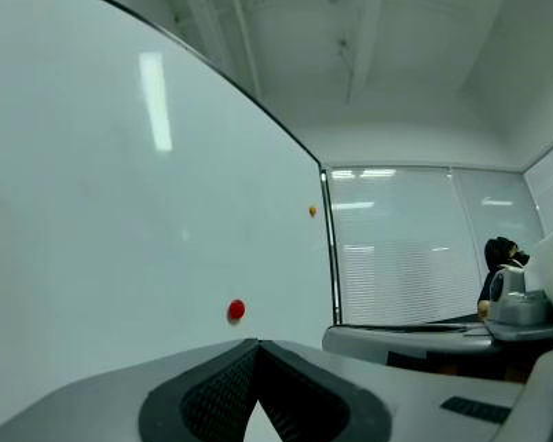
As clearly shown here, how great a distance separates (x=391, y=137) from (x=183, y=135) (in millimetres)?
2312

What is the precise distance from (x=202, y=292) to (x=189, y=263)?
1.73 inches

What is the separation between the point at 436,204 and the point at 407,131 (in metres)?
0.866

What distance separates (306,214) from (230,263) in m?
0.312

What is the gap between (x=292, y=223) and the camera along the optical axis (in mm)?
495

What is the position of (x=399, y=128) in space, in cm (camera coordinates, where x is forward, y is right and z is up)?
(204.0, 134.4, 101.1)

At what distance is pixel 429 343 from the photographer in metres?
0.076

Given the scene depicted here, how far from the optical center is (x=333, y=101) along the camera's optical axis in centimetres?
225.8

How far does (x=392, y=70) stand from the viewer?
2.129 metres

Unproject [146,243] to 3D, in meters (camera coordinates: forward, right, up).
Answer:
(0.214, -0.152, -0.024)

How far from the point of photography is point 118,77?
0.224 metres

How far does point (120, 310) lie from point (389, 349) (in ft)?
0.774

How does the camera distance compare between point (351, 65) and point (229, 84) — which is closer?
point (229, 84)

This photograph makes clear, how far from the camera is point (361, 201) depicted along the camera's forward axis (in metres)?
1.809

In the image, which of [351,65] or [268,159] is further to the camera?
[351,65]

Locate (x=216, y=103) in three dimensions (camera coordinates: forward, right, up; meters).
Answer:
(0.389, -0.118, 0.243)

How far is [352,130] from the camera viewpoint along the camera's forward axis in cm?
209.1

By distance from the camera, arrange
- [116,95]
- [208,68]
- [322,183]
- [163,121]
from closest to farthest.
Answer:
[116,95], [163,121], [208,68], [322,183]

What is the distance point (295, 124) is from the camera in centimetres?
219.6

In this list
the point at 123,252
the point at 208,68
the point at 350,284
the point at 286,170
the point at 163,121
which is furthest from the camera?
the point at 350,284

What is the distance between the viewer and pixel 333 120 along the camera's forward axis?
2.159 metres

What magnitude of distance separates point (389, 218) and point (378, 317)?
0.838 metres
